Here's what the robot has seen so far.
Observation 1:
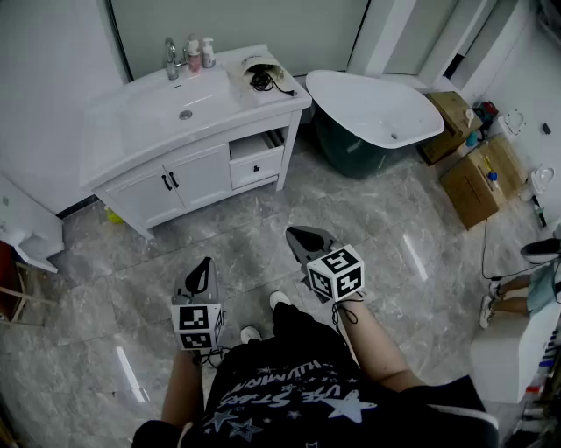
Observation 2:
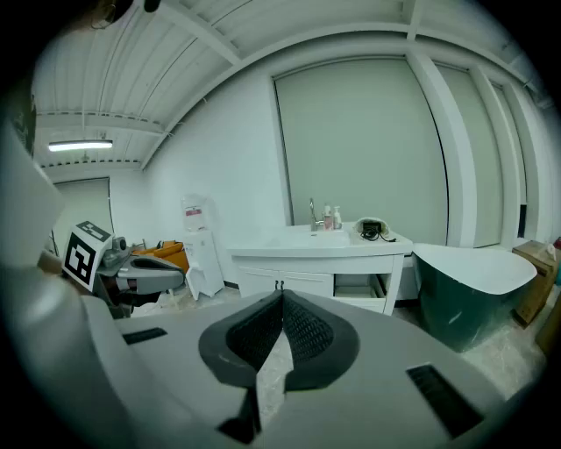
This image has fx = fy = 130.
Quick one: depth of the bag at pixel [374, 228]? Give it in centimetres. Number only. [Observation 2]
64
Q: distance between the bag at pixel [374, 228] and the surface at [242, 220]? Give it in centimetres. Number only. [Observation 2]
114
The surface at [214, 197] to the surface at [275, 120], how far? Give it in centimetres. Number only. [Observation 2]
105
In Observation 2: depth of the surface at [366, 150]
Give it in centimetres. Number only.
91
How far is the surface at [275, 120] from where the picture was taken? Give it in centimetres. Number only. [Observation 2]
106
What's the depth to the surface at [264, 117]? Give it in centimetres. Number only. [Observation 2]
103
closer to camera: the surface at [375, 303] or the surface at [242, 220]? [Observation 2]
surface at [375, 303]
